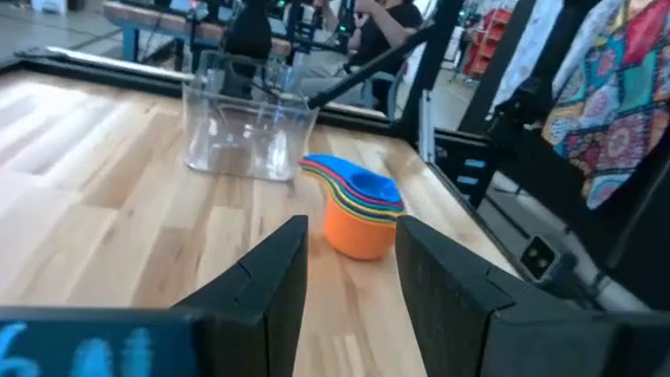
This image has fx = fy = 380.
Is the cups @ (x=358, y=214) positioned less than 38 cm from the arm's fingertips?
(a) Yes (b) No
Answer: (a) Yes
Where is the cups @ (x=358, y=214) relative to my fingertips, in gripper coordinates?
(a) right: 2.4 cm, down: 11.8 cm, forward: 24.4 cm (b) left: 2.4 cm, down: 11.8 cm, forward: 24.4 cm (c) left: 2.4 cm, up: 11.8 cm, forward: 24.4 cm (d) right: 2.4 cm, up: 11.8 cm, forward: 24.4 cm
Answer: (a) right: 2.4 cm, down: 11.8 cm, forward: 24.4 cm
